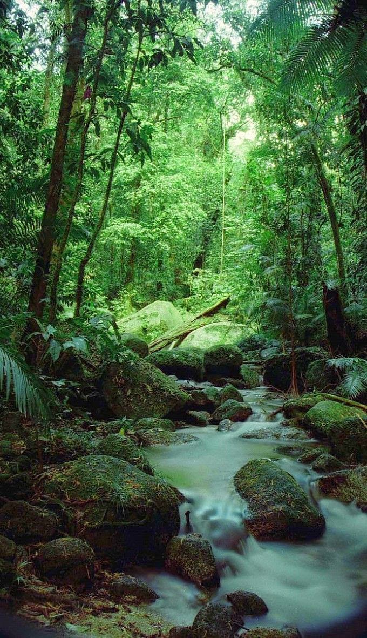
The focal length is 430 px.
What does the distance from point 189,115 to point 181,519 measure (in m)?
21.5

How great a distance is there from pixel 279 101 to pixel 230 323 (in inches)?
319

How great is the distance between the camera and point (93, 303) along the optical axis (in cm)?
495

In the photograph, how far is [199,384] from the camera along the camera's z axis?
1028cm

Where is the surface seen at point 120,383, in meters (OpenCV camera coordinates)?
(-1.02, 1.04, 6.97)

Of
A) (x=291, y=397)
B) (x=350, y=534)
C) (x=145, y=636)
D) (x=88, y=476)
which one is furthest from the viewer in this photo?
(x=291, y=397)

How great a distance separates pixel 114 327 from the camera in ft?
16.5

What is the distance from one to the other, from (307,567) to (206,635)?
4.75 feet

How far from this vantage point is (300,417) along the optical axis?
7344 millimetres

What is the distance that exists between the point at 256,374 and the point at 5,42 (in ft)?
28.7

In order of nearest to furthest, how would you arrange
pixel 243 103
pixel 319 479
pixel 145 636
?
pixel 145 636, pixel 319 479, pixel 243 103

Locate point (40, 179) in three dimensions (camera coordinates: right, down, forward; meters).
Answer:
(-1.66, -1.62, 5.04)

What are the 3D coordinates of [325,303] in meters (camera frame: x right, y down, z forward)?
(2.81, -0.30, 8.62)

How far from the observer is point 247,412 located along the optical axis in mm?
7742

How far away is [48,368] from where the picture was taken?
19.6ft

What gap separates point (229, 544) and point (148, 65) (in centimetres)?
484

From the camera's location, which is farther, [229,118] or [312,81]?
[229,118]

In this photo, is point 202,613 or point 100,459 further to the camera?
point 100,459

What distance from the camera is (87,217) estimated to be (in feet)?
26.3

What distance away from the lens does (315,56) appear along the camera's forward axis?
7.50 ft

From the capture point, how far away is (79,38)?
4605 mm

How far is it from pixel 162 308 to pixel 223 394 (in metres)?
10.2

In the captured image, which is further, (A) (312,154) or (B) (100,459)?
(A) (312,154)
